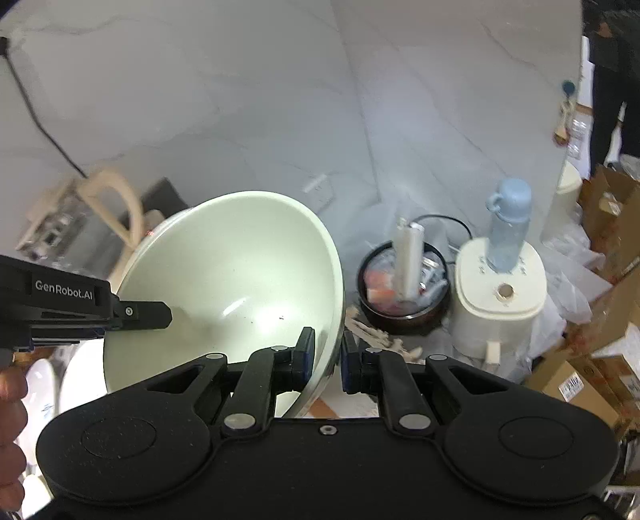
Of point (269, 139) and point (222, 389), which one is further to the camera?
point (269, 139)

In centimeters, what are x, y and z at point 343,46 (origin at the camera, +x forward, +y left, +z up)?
(62.8, -4.0, 57.0)

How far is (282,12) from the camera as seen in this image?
18.69 inches

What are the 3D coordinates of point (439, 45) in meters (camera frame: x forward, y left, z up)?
(0.468, -0.234, 0.458)

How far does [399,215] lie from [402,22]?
551 mm

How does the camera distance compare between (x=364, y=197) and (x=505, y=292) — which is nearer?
(x=505, y=292)

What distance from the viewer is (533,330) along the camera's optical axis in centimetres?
56.0

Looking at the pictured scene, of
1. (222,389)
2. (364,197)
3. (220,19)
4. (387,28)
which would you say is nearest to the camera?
(222,389)

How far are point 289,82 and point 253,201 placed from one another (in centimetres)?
57.5

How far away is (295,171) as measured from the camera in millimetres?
730

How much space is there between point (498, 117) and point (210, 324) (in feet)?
2.12

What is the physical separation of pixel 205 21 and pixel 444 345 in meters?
0.86

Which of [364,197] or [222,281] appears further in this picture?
[364,197]

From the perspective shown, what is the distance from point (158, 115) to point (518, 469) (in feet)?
2.00

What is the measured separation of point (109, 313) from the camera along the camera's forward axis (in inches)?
4.68

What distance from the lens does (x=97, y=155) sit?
15.06 inches

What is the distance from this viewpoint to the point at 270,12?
459 millimetres

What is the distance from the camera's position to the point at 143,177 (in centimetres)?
46.8

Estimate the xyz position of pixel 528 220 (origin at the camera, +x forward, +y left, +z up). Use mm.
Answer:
(406, -329, 73)

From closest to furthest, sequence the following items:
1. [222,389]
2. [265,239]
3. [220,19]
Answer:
1. [222,389]
2. [265,239]
3. [220,19]

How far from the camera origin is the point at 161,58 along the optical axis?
377 millimetres

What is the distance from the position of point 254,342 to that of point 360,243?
0.71 meters

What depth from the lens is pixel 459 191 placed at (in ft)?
2.45
